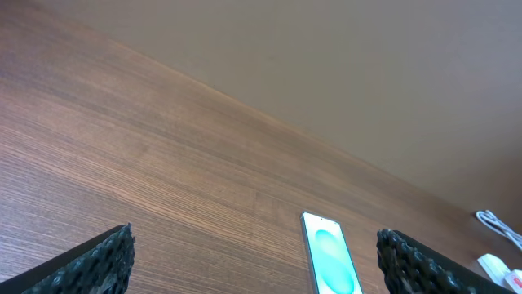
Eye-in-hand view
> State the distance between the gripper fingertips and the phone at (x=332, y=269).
281 millimeters
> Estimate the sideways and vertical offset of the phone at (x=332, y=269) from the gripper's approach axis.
right by 90 millimeters; down by 212 millimeters
